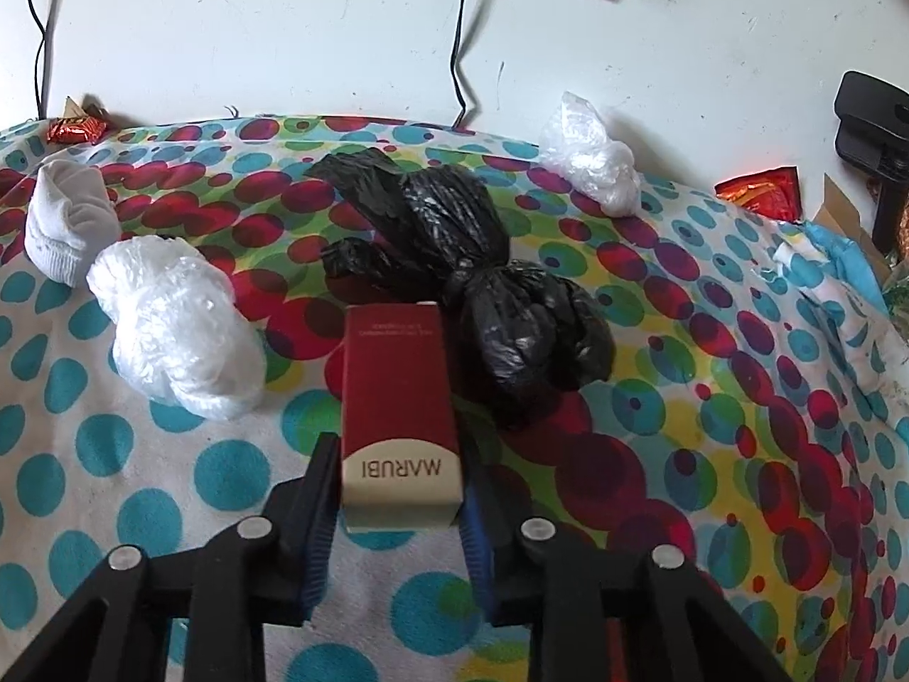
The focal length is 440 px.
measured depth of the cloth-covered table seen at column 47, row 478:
11.3cm
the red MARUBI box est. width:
2.8cm
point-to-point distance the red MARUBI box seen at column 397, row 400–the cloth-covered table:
13.0cm
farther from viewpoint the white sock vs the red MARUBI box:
the white sock
